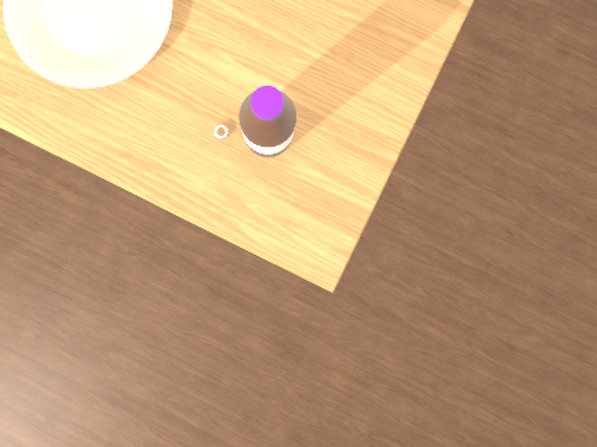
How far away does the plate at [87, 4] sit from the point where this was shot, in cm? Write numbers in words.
Ninety centimetres

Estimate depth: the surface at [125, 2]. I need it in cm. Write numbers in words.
Ninety centimetres

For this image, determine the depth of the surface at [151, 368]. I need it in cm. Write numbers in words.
One hundred sixty-three centimetres

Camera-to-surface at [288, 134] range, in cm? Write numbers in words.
Seventy-seven centimetres

